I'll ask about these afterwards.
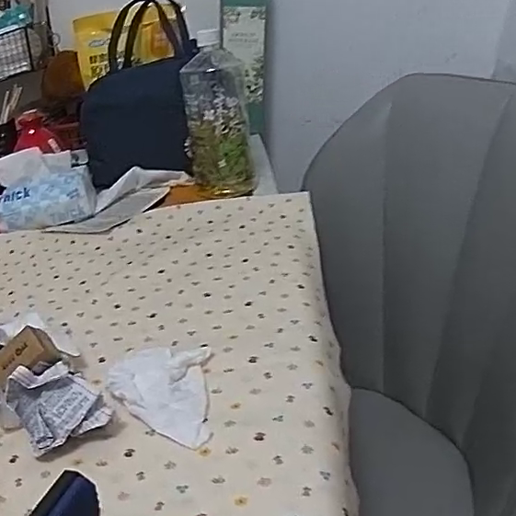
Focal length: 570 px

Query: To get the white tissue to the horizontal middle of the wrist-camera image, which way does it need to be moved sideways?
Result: right
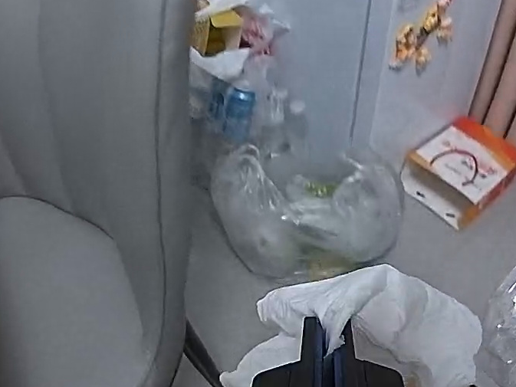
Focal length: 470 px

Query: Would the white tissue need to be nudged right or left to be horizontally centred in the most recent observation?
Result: left
